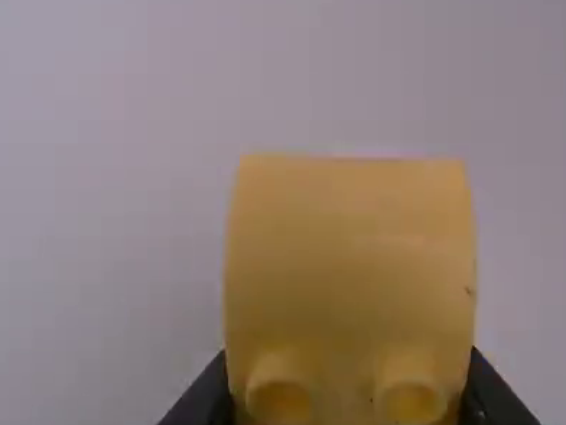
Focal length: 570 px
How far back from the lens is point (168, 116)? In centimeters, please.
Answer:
22.6
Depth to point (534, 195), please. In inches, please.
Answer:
8.6
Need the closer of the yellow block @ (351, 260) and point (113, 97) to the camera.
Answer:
yellow block @ (351, 260)
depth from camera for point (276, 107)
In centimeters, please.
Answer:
22.5
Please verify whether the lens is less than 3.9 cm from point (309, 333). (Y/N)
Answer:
N.
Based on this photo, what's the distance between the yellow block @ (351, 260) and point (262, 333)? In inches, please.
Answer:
0.6
